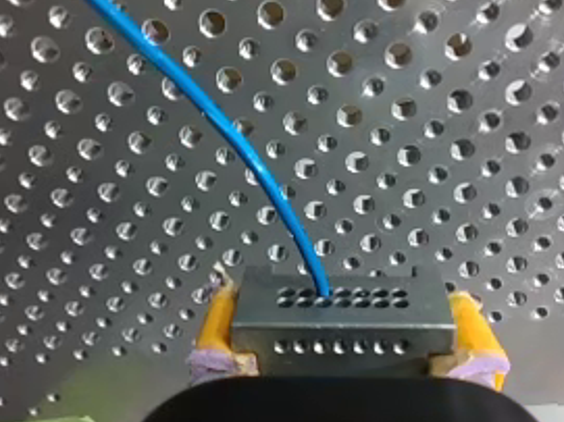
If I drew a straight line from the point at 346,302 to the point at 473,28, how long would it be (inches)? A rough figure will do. 5in.
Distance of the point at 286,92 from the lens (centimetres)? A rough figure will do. 22cm.
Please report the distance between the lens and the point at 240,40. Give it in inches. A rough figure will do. 8in.
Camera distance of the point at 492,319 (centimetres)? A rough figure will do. 28cm.
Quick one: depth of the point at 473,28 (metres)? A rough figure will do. 0.20m.
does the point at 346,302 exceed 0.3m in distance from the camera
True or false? False.
